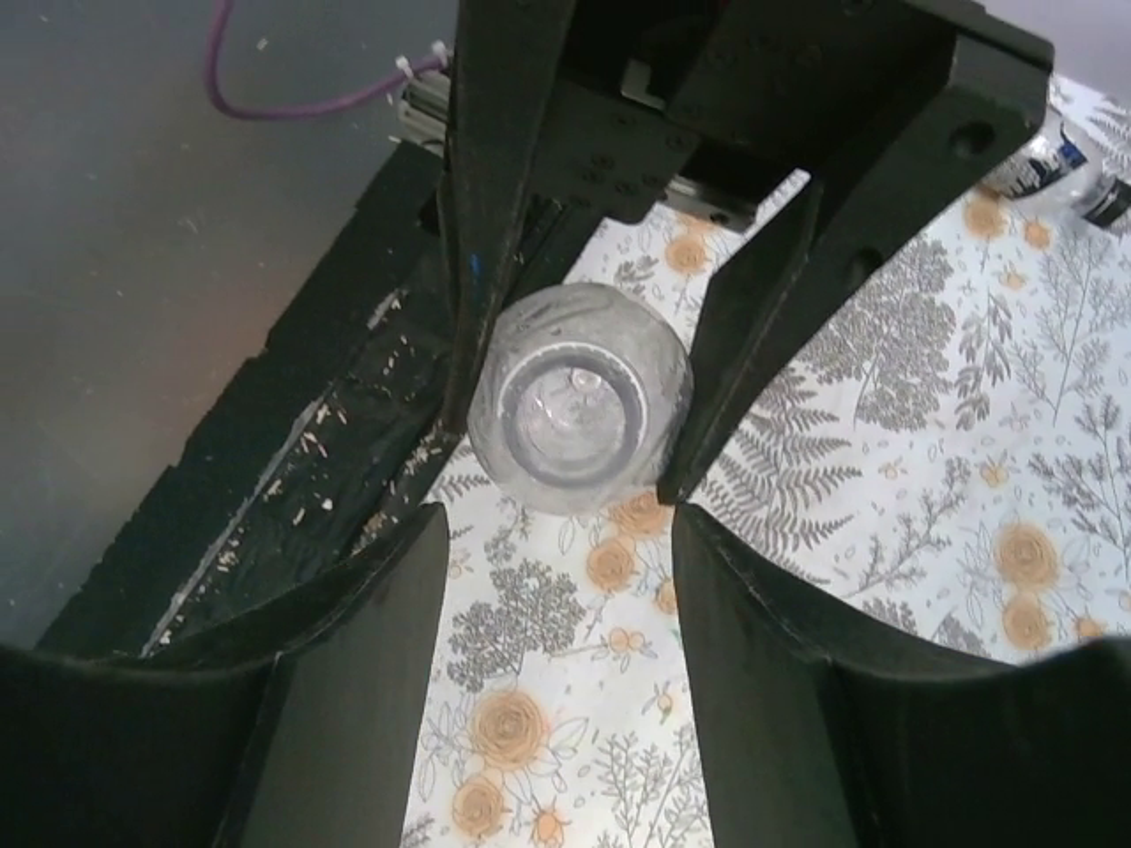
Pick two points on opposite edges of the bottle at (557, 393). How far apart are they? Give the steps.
Real size ≈ 5.0 cm
Opposite edges: (485, 369), (676, 432)
Apparent size = √((676 - 485)² + (432 - 369)²) = 201 px
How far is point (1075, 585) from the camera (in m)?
0.42
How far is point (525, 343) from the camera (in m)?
0.16
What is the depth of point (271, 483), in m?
0.41
